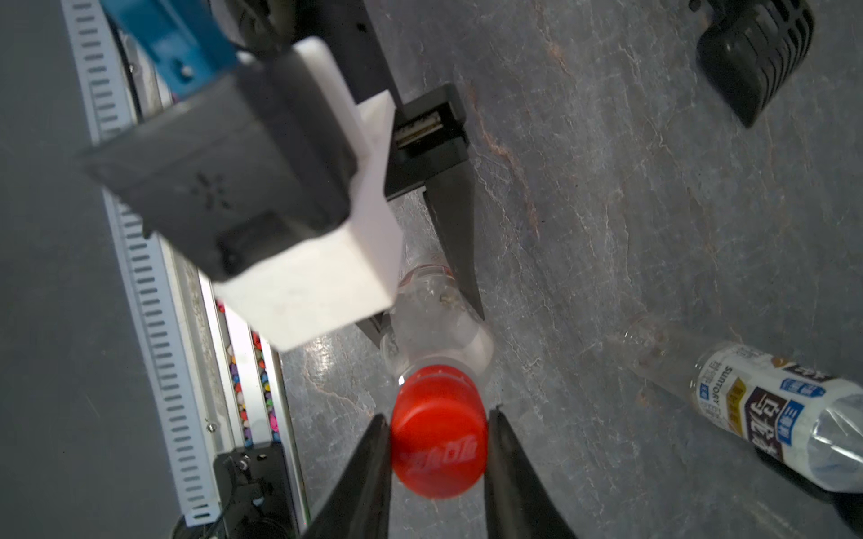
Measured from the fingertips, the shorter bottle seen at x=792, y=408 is 24.1 cm away.
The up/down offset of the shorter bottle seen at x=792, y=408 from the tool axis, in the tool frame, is 7.1 cm down.
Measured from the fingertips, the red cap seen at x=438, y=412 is 1.6 cm away.
